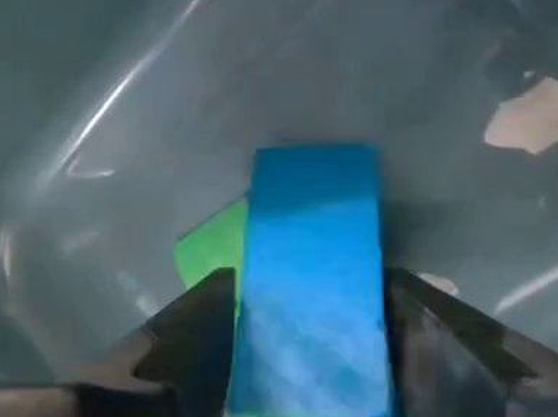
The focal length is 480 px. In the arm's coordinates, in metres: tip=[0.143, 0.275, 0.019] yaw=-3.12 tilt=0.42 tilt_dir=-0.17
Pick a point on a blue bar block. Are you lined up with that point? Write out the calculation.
Blue bar block: at (310, 279)
Where the gripper would land: (314, 292)
Gap right in the picture: about 0.002 m
Gap up in the picture: about 0.008 m
Picture right, in the arm's axes = (cos(yaw), sin(yaw)) = (cos(-3.12), sin(-3.12)) = (-1.000, -0.022)
Picture up, in the arm's axes = (-sin(yaw), cos(yaw)) = (0.022, -1.000)
Move = gap right * picture right + gap up * picture up = 0.002 * (-1.000, -0.022) + 0.008 * (0.022, -1.000) = (-0.002, -0.008) m
Goal = tip + move = (0.143, 0.275) + (-0.002, -0.008) = (0.141, 0.267) m
Distance to move = sqrt((-0.002)^2 + (-0.008)^2) = 0.008 m
Lined up (within 0.02 m)? 0.008 < 0.02, so yes
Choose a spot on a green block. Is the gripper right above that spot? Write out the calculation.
Green block: at (216, 241)
Where the gripper would land: (314, 292)
Gap right in the picture: about -0.032 m
Gap up in the picture: about 0.004 m
Picture right, in the arm's axes = (cos(yaw), sin(yaw)) = (cos(-3.12), sin(-3.12)) = (-1.000, -0.022)
Picture up, in the arm's axes = (-sin(yaw), cos(yaw)) = (0.022, -1.000)
Move = gap right * picture right + gap up * picture up = -0.032 * (-1.000, -0.022) + 0.004 * (0.022, -1.000) = (0.032, -0.003) m
Goal = tip + move = (0.143, 0.275) + (0.032, -0.003) = (0.175, 0.272) m
Distance to move = sqrt(0.032^2 + (-0.003)^2) = 0.032 m
Lined up (within 0.02 m)? 0.032 >= 0.02, so no
